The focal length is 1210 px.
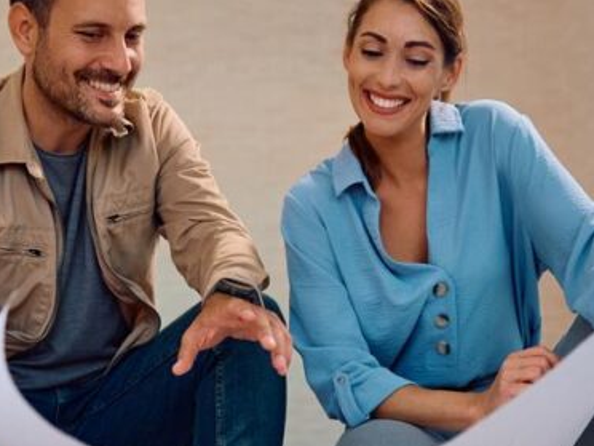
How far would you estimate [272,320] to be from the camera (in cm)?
147

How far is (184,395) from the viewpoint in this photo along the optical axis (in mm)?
1639

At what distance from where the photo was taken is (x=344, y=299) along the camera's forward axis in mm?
1639

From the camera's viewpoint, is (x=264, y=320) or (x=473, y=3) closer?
(x=264, y=320)

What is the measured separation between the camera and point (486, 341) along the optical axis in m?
1.68

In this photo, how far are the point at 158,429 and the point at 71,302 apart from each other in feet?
0.71

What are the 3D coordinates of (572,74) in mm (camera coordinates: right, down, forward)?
(1834, -980, 8203)

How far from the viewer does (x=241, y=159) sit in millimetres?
7858

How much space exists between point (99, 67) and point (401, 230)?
1.58 feet

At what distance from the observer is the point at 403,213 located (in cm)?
177

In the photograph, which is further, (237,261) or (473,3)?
(473,3)

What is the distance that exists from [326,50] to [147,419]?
662cm

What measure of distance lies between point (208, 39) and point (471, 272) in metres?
6.44

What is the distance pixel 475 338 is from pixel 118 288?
503 millimetres

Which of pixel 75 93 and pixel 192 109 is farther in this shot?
pixel 192 109

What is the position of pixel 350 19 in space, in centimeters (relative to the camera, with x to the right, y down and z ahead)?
(8, -30, 182)

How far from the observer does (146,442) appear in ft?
5.49

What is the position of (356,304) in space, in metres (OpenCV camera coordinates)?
(0.08, 0.11, 1.68)

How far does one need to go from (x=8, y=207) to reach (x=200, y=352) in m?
0.33

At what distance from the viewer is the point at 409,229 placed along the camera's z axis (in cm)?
175

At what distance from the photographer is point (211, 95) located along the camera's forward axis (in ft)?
25.9
